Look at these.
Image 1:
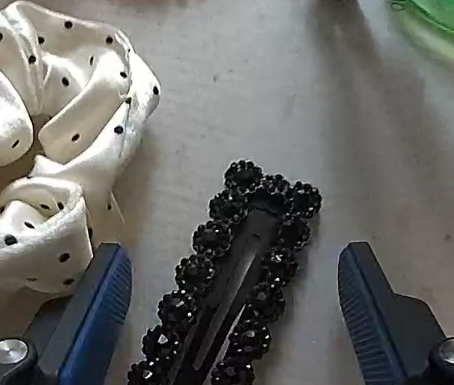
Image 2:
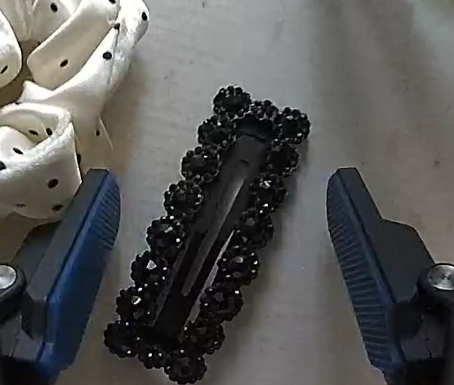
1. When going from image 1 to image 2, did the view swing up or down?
down
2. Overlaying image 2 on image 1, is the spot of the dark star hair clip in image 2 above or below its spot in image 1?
above
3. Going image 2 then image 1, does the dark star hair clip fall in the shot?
yes
